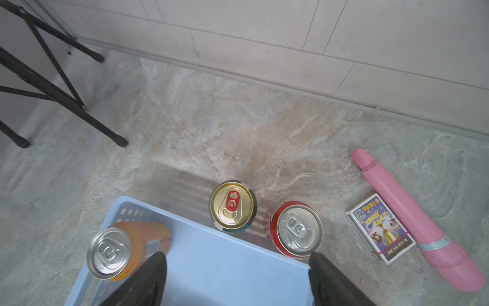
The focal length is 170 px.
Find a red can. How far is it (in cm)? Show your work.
Location: (293, 225)
Edge pixels: (275, 245), (316, 213)
Apparent size = sqrt((316 - 275)**2 + (245 - 213)**2) = 52 px
Actual size ~ 6.2 cm
Distance = focal length * actual size / apparent size = 170 * 6.2 / 52 = 20.3 cm
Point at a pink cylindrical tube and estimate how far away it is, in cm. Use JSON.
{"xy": [393, 192], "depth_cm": 28.9}
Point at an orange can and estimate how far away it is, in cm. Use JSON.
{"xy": [123, 245], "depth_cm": 21.3}
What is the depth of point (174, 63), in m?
0.42
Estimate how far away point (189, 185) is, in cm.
34.9
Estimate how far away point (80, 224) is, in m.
0.34
